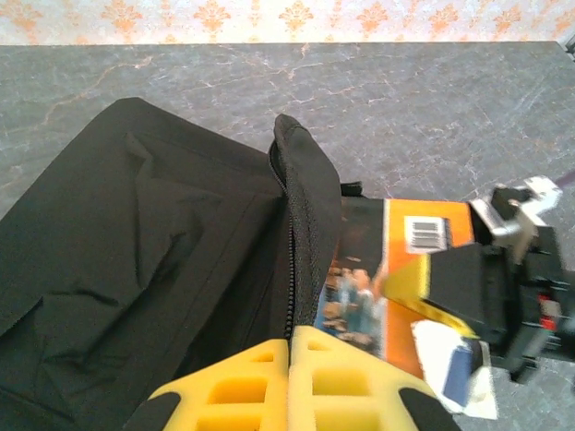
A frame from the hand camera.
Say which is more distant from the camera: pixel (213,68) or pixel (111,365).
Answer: pixel (213,68)
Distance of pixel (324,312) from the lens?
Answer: 26.2 centimeters
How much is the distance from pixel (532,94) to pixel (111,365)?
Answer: 77.5 centimeters
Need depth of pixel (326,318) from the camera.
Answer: 25.9 centimeters
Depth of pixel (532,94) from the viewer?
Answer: 66.0 centimeters
